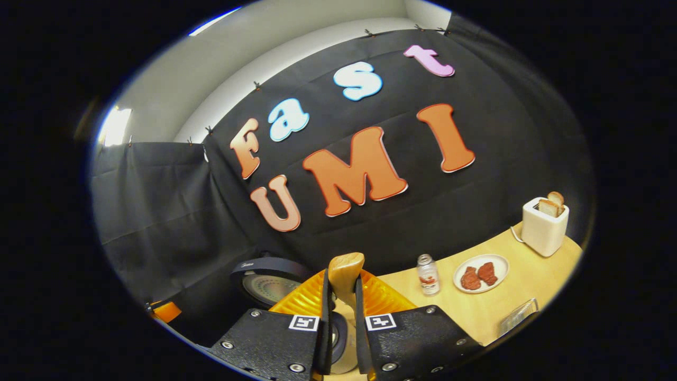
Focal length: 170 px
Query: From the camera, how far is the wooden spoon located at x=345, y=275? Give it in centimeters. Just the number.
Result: 11.2
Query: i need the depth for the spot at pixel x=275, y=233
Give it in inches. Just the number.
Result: 36.5
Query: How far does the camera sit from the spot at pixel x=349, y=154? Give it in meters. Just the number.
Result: 0.659
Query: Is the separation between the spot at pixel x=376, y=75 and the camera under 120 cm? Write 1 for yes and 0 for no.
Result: 1
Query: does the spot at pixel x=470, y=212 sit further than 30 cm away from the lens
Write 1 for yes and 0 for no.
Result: 1
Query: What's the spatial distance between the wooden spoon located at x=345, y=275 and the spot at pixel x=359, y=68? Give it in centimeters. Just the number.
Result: 85.3
